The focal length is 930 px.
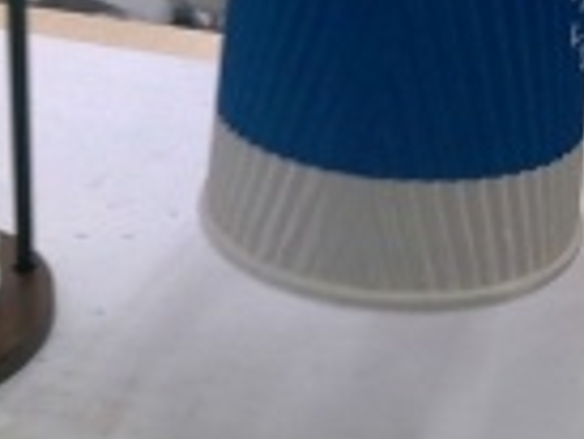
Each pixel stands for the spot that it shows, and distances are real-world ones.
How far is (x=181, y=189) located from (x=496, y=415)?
183 mm

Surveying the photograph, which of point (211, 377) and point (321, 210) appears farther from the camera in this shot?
point (211, 377)

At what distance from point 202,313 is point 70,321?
47 millimetres

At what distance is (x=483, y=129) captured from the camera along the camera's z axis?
150mm

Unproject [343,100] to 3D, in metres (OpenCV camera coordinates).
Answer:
(0.008, -0.019, 0.150)

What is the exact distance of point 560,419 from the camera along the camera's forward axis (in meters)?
0.295

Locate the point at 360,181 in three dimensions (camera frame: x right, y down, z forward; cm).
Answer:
(1.1, -0.6, 15.3)

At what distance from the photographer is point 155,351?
308mm

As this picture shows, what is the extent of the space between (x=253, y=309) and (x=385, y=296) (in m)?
0.182

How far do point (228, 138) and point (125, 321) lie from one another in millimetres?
169

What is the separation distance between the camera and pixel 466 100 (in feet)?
0.485

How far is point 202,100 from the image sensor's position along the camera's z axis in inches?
20.53

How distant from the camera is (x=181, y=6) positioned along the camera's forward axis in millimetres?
2166

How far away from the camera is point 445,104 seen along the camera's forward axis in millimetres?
148

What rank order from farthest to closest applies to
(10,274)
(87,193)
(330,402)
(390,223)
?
(87,193)
(10,274)
(330,402)
(390,223)

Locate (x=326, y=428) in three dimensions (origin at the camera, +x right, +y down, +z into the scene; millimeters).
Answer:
(10, 64, 283)

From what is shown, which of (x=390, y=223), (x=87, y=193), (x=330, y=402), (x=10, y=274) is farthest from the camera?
(x=87, y=193)

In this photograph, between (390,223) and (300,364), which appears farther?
(300,364)

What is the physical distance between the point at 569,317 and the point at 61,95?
30.0 centimetres

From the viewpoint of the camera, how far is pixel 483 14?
0.470 feet

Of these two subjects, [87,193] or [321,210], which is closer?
[321,210]

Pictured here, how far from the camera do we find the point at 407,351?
0.320 m

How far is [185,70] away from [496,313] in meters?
0.287
